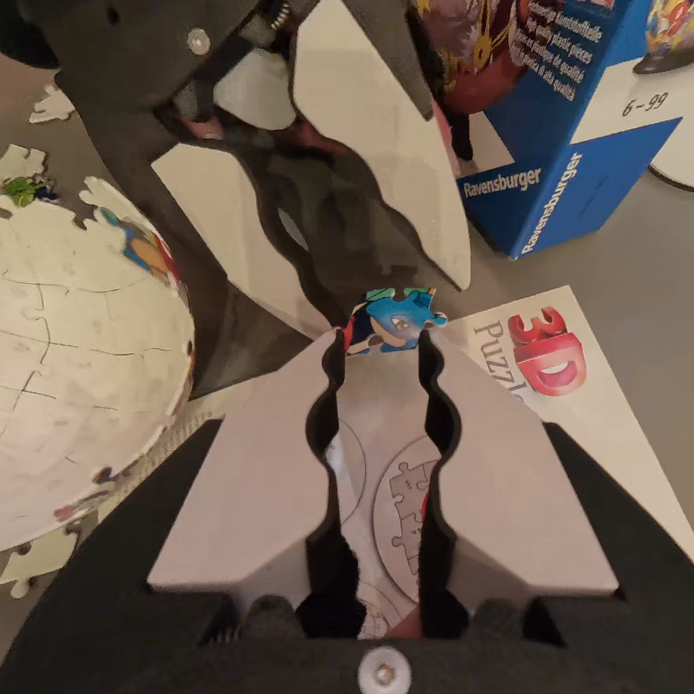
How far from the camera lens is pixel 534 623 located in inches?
2.31

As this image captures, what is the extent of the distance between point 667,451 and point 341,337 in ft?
0.39

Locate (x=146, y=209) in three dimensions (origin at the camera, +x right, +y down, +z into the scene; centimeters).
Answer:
(-6.5, -4.4, 15.4)

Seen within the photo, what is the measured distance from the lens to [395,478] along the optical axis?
157 mm

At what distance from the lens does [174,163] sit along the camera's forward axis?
146 millimetres

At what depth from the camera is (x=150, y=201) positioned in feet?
0.50

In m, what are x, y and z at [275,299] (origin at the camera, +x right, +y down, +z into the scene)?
(-0.025, -0.016, 0.159)

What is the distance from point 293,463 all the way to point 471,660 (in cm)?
4.5

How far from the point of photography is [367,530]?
152mm

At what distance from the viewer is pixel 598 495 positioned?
0.235 feet

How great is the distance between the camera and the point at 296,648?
50mm

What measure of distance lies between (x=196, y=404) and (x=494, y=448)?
0.14 metres

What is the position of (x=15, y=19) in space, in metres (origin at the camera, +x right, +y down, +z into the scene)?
(-0.129, -0.127, 0.194)

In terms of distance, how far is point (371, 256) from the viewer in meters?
0.20

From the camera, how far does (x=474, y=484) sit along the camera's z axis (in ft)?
0.25
